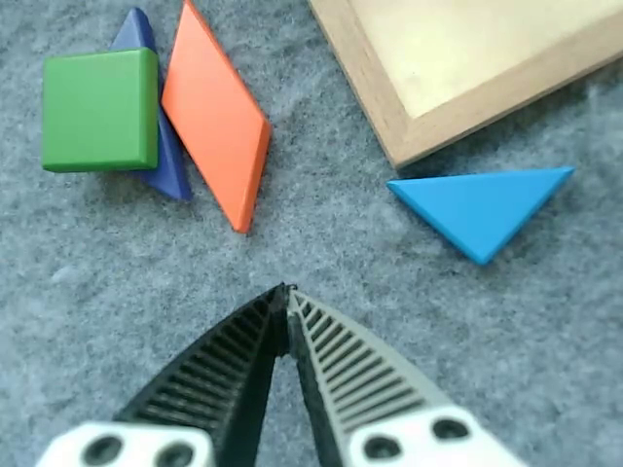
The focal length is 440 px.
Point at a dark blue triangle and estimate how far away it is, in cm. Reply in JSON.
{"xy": [167, 160], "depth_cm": 13.2}
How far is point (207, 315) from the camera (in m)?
0.135
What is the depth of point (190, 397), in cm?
8.5
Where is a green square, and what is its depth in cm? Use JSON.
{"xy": [99, 109], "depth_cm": 12.8}
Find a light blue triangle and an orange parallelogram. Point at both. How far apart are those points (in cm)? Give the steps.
Light blue triangle: pixel (483, 199), depth: about 11.3 cm
Orange parallelogram: pixel (214, 111), depth: about 12.9 cm
Gap in the image plane: about 7.7 cm
Depth gap = 12.9 - 11.3 = 1.6 cm
Straight-line distance = sqrt(gap in the image plane^2 + depth gap^2) = sqrt(7.7^2 + 1.6^2) = 7.9 cm
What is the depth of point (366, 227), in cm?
12.7
